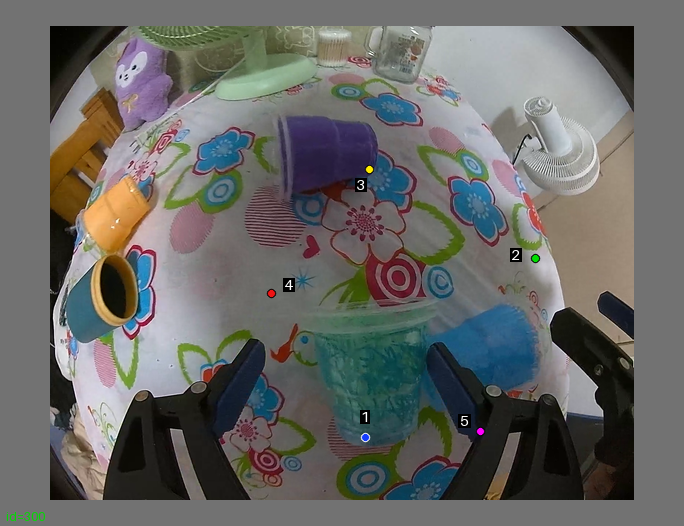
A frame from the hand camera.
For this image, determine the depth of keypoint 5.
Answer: 5.2 cm.
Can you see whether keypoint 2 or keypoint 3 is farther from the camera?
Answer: Keypoint 2.
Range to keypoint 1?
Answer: 10.1 cm.
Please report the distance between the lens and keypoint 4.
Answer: 16.4 cm.
